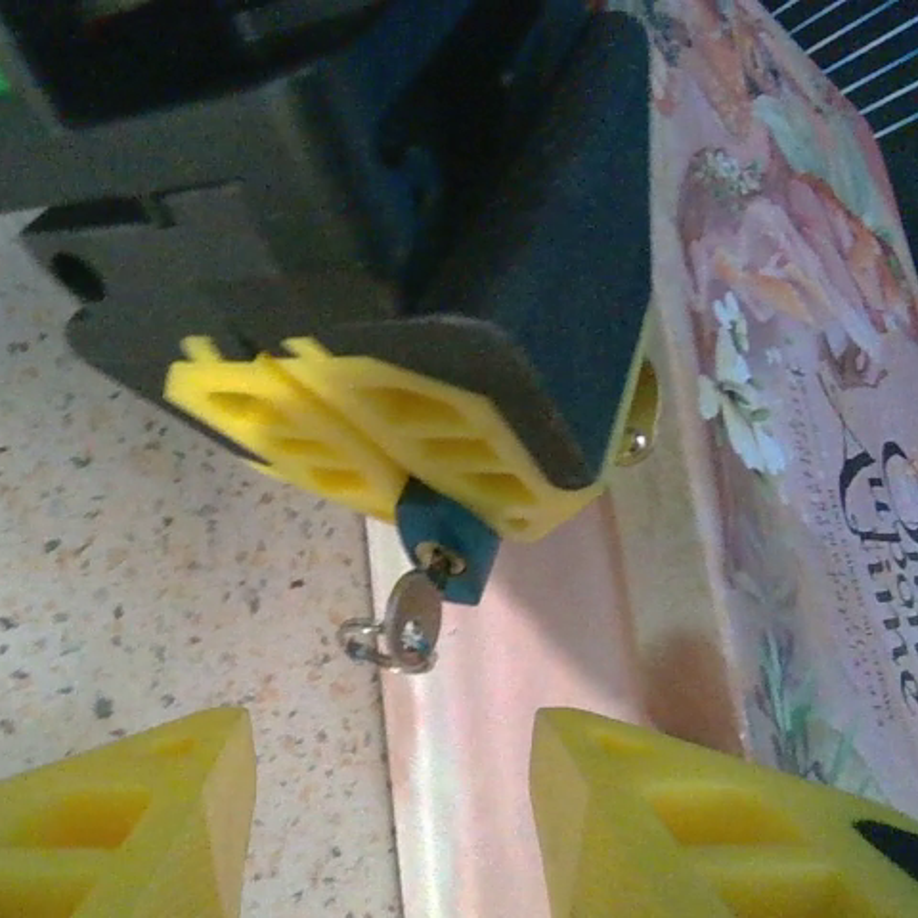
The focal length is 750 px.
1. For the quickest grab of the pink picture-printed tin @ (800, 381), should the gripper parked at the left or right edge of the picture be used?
right
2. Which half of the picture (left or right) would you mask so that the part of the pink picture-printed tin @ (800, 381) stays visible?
left
